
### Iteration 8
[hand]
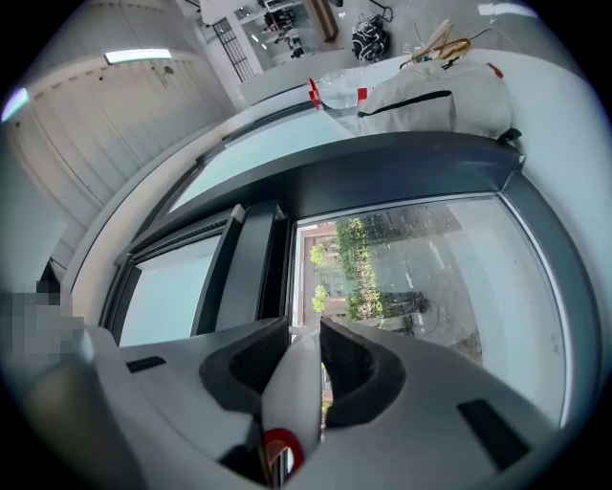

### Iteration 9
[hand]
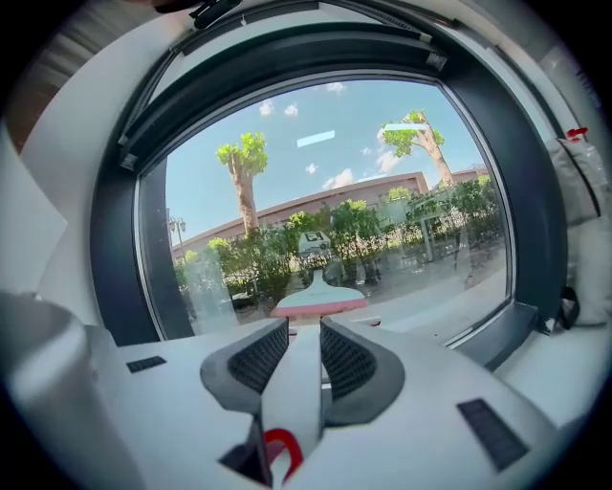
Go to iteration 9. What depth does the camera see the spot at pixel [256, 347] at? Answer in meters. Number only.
0.065
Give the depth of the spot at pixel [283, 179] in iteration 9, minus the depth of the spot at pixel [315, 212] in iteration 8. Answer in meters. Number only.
-0.040
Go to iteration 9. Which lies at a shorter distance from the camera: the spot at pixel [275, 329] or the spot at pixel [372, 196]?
spot at pixel [275, 329]
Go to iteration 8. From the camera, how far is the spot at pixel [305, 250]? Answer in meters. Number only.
0.302
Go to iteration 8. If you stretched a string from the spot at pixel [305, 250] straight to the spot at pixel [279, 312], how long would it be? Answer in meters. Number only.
0.140
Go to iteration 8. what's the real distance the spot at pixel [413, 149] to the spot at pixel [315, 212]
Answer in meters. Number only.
0.213
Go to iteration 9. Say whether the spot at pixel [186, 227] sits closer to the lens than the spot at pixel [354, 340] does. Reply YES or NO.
NO
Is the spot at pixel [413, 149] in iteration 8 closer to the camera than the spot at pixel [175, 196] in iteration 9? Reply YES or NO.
YES
